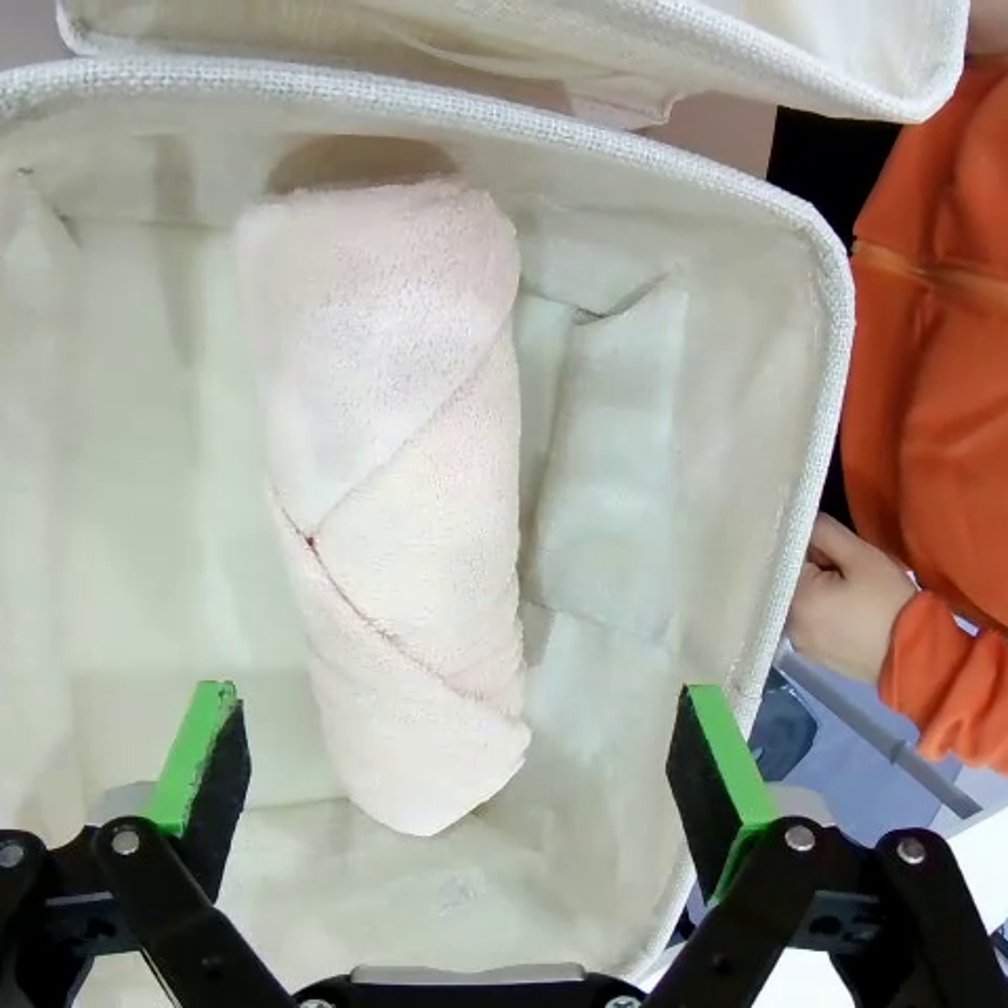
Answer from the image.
Please report the distance between the lens and the pale pink rolled towel.
0.207 m
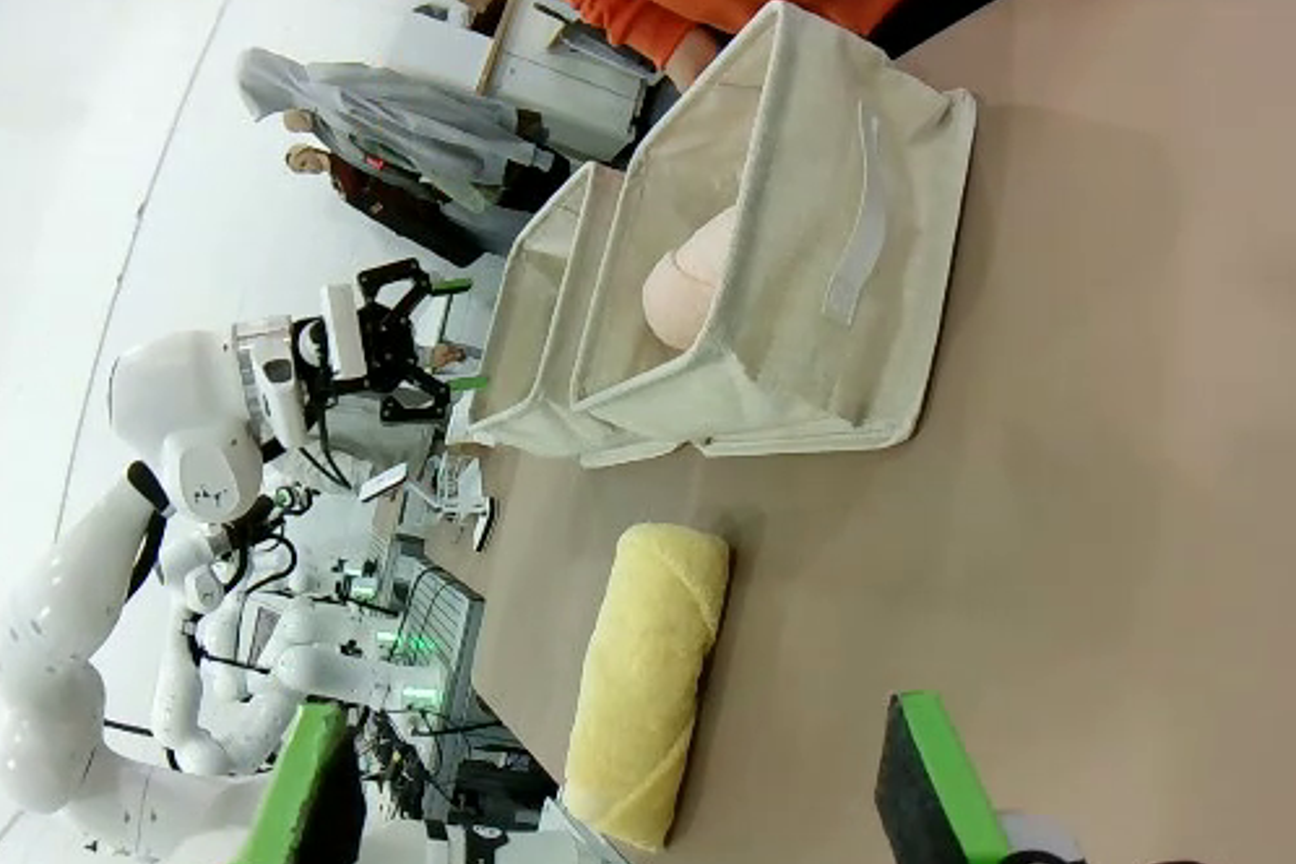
Please report the distance between the lens and the pale yellow towel.
0.606 m
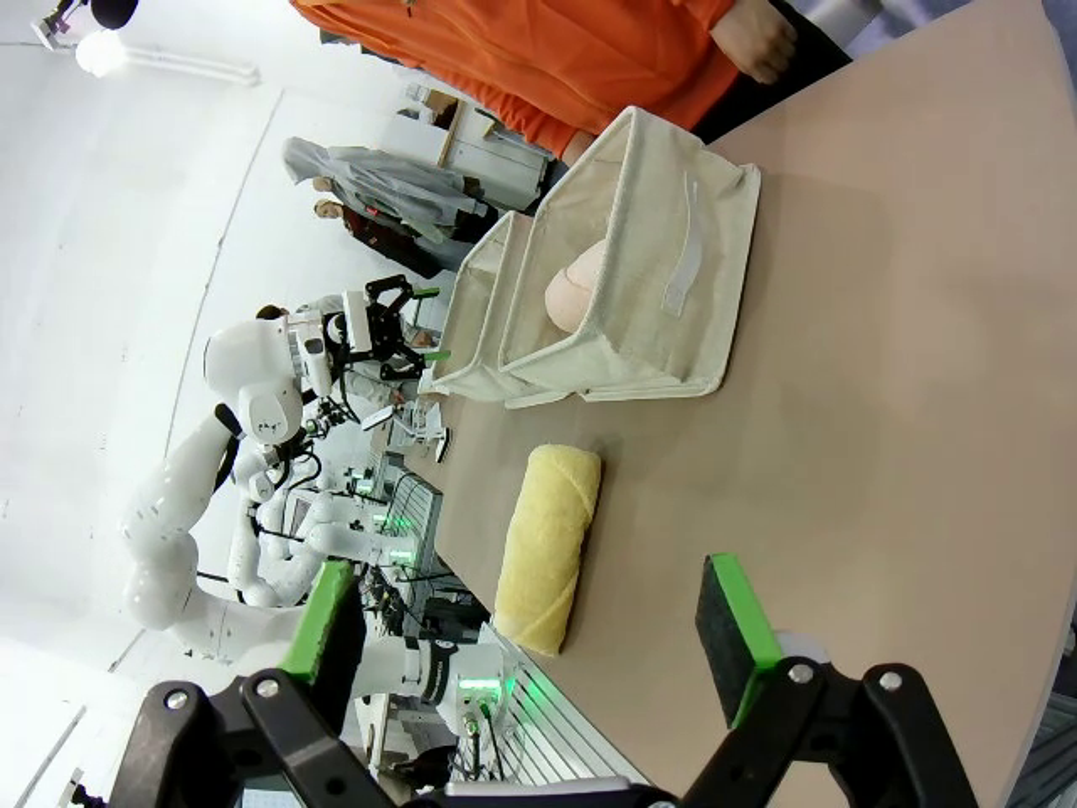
Please report the distance between the lens and the pale yellow towel.
0.606 m
